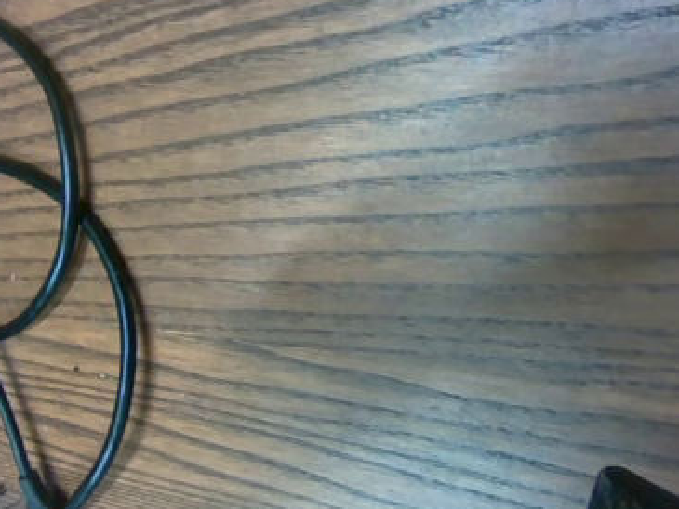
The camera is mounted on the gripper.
camera proximity the point at (142, 45) vs the point at (637, 366): point at (637, 366)
the point at (213, 221) range from camera (cm): 16.8
the point at (406, 459) camera distance (cm): 16.3
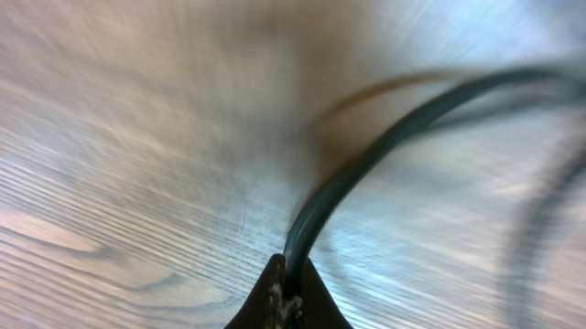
camera proximity the point at (435, 104) vs the point at (429, 300): point at (435, 104)
the point at (505, 305) range from camera (cm): 11.7
the point at (304, 89) camera distance (cm): 10.5
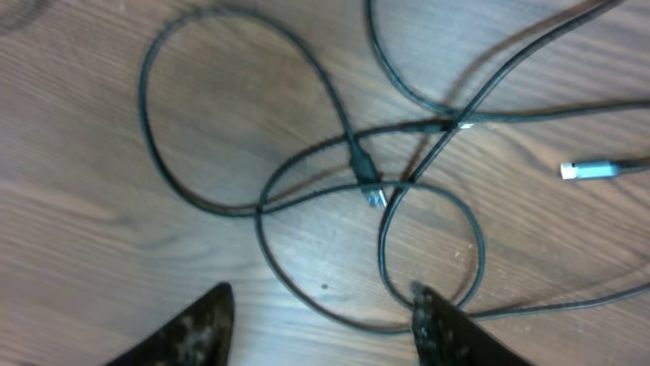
camera proximity the point at (45, 344) vs the point at (633, 155): point at (633, 155)
the point at (37, 63) range from camera (cm): 20.3
the point at (169, 245) camera distance (cm): 25.0
